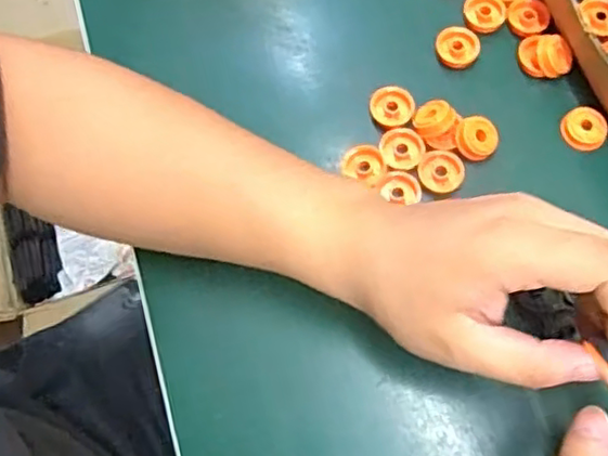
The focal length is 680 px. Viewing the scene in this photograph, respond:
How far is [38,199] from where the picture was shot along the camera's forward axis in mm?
366

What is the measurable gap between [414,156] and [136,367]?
0.880 ft

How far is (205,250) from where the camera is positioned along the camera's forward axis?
0.364 meters

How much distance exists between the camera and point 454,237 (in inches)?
10.86

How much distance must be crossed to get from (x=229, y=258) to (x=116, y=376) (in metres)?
0.204

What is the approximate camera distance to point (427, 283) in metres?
0.281

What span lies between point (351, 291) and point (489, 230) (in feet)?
0.248

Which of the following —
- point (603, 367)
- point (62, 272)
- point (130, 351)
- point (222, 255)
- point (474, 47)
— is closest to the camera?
point (603, 367)

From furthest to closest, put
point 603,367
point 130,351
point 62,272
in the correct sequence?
point 62,272
point 130,351
point 603,367

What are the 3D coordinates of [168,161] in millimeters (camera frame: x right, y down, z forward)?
(-67, -33, 344)

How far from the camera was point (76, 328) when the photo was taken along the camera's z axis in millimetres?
556

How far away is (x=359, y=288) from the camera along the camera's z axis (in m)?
0.312

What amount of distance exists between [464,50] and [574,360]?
21.8 cm

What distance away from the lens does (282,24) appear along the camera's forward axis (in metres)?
0.444

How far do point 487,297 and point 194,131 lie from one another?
0.173m

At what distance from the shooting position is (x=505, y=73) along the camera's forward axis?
0.415 m

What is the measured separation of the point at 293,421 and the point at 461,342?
0.396 ft

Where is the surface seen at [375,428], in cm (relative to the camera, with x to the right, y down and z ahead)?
(3.8, 10.4, 36.0)

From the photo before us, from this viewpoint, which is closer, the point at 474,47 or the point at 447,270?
the point at 447,270

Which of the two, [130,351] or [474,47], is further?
[130,351]

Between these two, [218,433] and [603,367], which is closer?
[603,367]

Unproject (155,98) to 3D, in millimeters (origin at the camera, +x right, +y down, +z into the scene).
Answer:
(-78, -70, 365)

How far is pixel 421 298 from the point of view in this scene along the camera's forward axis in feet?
0.940
